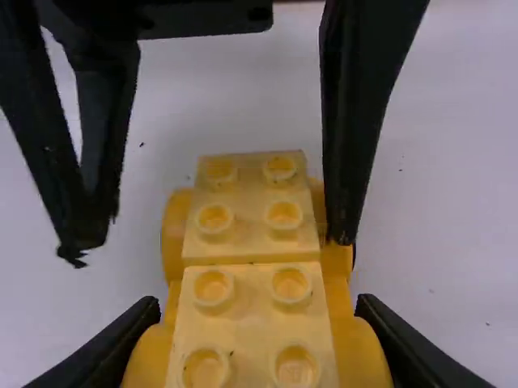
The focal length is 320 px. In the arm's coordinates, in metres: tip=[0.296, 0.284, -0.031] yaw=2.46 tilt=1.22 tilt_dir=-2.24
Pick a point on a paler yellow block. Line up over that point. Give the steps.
Paler yellow block: at (252, 327)
Going straight down, the gripper lands at: (262, 314)
Error right in the picture ≈ 0.000 m
Error up in the picture ≈ -0.016 m
Picture right, in the arm's axes = (cos(yaw), sin(yaw)) = (cos(2.46), sin(2.46)) = (-0.777, 0.630)
Picture up, in the arm's axes = (-sin(yaw), cos(yaw)) = (-0.630, -0.777)
Move = error right · picture right + error up · picture up = 0.000 · (-0.777, 0.630) + (-0.016) · (-0.630, -0.777) = (0.010, 0.012) m
New position = tip + move = (0.296, 0.284) + (0.010, 0.012) = (0.306, 0.296) m
Distance to move = √(0.010² + 0.012²) = 0.016 m
Already lined up (within 0.02 m)? 0.016 < 0.02, so yes
